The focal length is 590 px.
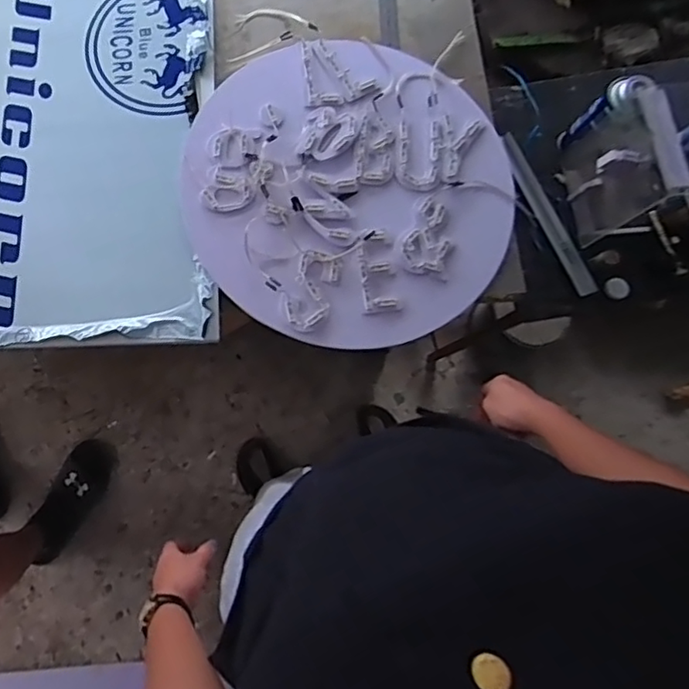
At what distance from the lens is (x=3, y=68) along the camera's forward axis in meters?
0.768

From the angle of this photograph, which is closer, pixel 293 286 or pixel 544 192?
pixel 293 286

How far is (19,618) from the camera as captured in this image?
4.503ft

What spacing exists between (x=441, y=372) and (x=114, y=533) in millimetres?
907

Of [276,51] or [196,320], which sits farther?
[276,51]

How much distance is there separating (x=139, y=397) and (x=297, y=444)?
1.365 feet

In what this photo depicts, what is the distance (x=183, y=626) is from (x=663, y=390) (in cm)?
138.8

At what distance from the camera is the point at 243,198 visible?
2.499 ft

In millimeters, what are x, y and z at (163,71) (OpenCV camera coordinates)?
(-266, -402, 792)

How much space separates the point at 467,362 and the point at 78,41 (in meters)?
1.172

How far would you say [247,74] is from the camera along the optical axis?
0.809 m

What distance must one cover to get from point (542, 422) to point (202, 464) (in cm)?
98.0

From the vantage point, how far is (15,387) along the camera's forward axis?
4.777 ft

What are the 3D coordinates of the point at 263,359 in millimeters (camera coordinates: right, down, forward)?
(-217, 29, 1517)

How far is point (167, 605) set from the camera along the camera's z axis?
60.9 cm

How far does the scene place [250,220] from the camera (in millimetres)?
758

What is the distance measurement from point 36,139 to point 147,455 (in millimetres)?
906

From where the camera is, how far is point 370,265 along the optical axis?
0.785 m

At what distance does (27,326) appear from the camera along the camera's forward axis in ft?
2.310

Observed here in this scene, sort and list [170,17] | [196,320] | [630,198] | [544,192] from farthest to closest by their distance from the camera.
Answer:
[544,192] → [630,198] → [170,17] → [196,320]

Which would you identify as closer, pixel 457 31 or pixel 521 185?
pixel 457 31

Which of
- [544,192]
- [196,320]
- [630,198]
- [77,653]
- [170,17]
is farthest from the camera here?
[77,653]

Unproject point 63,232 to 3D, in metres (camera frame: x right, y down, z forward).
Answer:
(-0.382, -0.152, 0.739)
